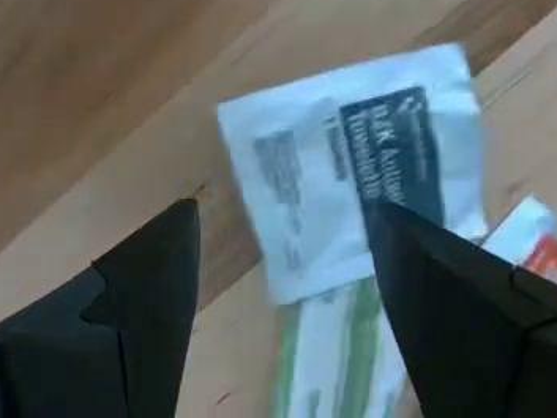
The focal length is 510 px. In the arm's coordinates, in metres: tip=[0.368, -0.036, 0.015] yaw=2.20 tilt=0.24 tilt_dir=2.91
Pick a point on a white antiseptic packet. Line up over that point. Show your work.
White antiseptic packet: at (357, 136)
Going straight down, the gripper lands at: (283, 214)
Gap right in the picture ≈ 0.017 m
Gap up in the picture ≈ 0.018 m
Picture right, in the arm's axes = (cos(yaw), sin(yaw)) = (cos(2.20), sin(2.20)) = (-0.589, 0.808)
Picture up, in the arm's axes = (-sin(yaw), cos(yaw)) = (-0.808, -0.589)
Move = gap right * picture right + gap up * picture up = 0.017 * (-0.589, 0.808) + 0.018 * (-0.808, -0.589) = (-0.025, 0.003) m
Target = tip + move = (0.368, -0.036) + (-0.025, 0.003) = (0.343, -0.033) m
Length of the move = sqrt((-0.025)^2 + 0.003^2) = 0.025 m
Lined up already (within 0.02 m)? 0.025 >= 0.02, so no
